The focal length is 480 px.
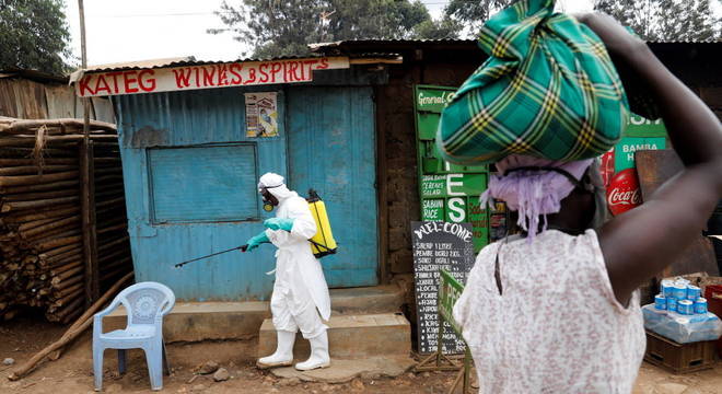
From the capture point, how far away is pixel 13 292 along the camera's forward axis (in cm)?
589

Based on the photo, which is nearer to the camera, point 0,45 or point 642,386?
point 642,386

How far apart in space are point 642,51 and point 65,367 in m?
6.07

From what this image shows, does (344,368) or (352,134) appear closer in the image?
(344,368)

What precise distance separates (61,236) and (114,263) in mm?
1132

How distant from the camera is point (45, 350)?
520cm

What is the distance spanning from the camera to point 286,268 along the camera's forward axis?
4.86 m

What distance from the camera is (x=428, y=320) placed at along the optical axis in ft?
17.4

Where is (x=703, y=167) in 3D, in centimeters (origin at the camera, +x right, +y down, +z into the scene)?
(68, -6, 94)

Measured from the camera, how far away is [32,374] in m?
5.00

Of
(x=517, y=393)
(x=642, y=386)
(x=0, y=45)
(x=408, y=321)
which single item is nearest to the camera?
(x=517, y=393)

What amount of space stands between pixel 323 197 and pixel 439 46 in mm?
2260

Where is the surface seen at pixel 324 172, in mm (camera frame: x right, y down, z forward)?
(-453, -304, 5875)

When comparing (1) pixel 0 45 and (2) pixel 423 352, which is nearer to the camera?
(2) pixel 423 352

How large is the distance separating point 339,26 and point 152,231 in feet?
68.9

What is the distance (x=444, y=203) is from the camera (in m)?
5.84

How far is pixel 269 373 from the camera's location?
4.96m

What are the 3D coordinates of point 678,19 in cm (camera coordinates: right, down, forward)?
(1544, -864, 2308)

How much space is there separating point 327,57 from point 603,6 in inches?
919

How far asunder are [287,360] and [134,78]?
3459 mm

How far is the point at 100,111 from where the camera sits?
1069 cm

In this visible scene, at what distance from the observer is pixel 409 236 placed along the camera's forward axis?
5.98m

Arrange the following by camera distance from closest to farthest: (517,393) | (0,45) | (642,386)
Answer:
(517,393), (642,386), (0,45)
